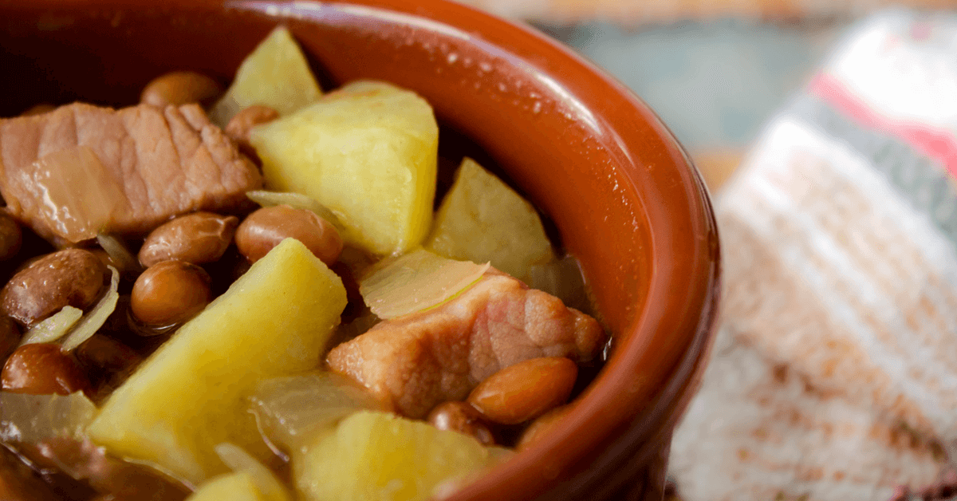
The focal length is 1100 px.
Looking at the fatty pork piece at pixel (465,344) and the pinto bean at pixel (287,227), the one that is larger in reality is the fatty pork piece.
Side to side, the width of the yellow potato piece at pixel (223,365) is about 18 mm.
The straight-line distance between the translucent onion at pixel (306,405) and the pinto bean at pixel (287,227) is 26 mm.
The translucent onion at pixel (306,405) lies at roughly 134 mm from the camera.
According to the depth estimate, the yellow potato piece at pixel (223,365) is 134 mm from the camera.
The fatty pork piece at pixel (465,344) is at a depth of 144 mm.
